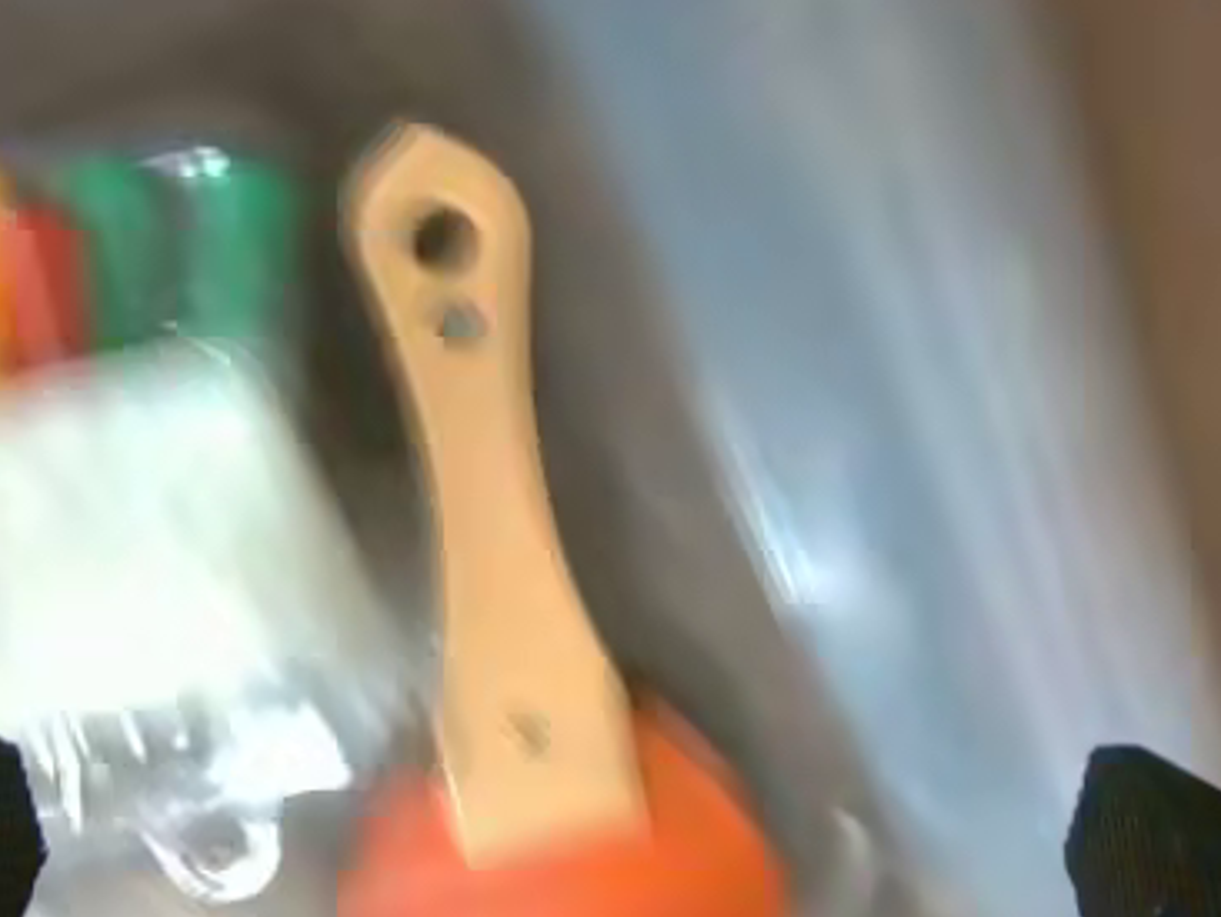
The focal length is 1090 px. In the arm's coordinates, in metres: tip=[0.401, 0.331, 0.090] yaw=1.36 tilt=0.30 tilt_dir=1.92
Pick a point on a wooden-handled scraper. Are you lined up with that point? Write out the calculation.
Wooden-handled scraper: at (478, 571)
Where the gripper would land: (393, 448)
Error right in the image ≈ 0.010 m
Error up in the image ≈ -0.012 m
Image right, in the arm's axes = (cos(yaw), sin(yaw)) = (cos(1.36), sin(1.36)) = (0.209, 0.978)
Image up, in the arm's axes = (-sin(yaw), cos(yaw)) = (-0.978, 0.209)
Move = error right × image right + error up × image up = 0.010 × (0.209, 0.978) + (-0.012) × (-0.978, 0.209) = (0.014, 0.007) m
Target = tip + move = (0.401, 0.331) + (0.014, 0.007) = (0.415, 0.338) m
Length of the move = √(0.014² + 0.007²) = 0.016 m
Lined up (within 0.02 m)? 0.016 < 0.02, so yes
